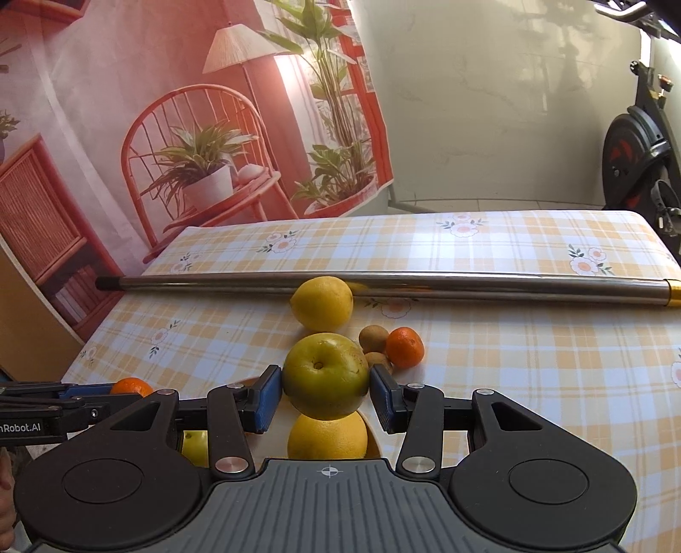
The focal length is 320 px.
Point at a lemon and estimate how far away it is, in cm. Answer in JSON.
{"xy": [341, 438], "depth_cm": 19.2}
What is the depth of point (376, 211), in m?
1.264
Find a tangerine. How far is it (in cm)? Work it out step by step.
Position in the image: (405, 350)
Edge pixels: (392, 330), (415, 365)
Apparent span = √((415 − 392)² + (365 − 330)²) = 42 px
Actual span ≈ 3.6 cm
Distance from the camera = focal length × actual span / apparent span = 320 × 3.6 / 42 = 27.4 cm
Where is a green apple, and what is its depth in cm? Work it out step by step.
Position in the image: (324, 373)
Edge pixels: (325, 332), (325, 420)
Apparent span = 420 − 332 = 88 px
Actual span ≈ 3.9 cm
Distance from the camera = focal length × actual span / apparent span = 320 × 3.9 / 88 = 14.2 cm
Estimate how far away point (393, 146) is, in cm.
123.6
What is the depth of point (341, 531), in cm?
4.1
